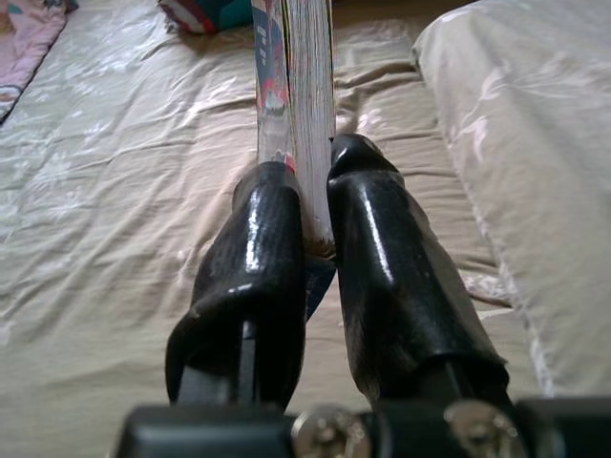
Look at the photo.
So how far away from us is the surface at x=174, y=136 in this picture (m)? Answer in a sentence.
The surface at x=174, y=136 is at a depth of 0.677 m.
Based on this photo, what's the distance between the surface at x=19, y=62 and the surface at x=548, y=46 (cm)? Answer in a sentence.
The direct distance between the surface at x=19, y=62 and the surface at x=548, y=46 works out to 108.4 cm.
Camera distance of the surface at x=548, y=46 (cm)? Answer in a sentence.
The distance between the lens and the surface at x=548, y=46 is 46.2 cm.
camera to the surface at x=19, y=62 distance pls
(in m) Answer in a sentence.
In camera coordinates, the surface at x=19, y=62 has a depth of 0.904 m.
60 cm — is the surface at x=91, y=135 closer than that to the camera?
no
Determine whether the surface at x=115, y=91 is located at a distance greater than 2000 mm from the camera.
no
